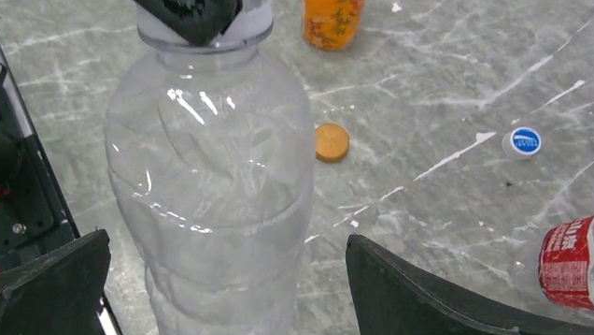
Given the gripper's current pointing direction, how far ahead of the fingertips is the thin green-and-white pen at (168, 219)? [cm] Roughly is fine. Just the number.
not in this picture

